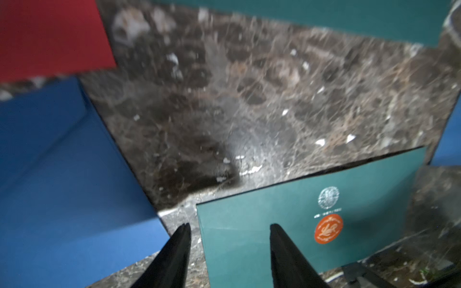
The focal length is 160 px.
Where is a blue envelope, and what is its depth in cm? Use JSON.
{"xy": [80, 224], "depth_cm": 9.5}
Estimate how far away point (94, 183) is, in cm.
9.1
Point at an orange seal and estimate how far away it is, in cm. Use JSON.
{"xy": [329, 228], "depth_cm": 15.1}
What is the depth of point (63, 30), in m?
0.071
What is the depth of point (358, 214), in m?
0.157
